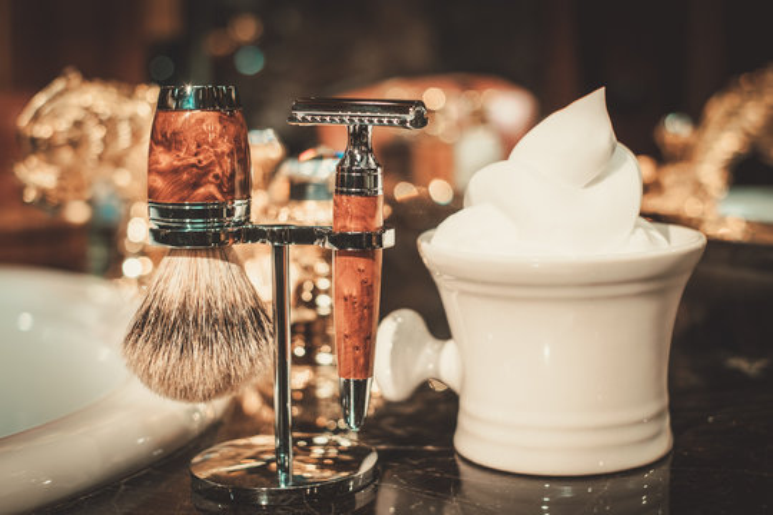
Q1. Sanity check: how long is the shaving brush seen at column 203, row 269 really? Answer in a sentence.
A1. It's 0.101 metres long.

Q2. I'm about to grab the white ceramic bowl seen at column 550, row 354. How wide is it? Answer in a sentence.
A2. My estimate is 0.098 metres.

Q3. length the chrome razor stand please
Answer in a sentence.
A3. It measures roughly 0.093 metres.

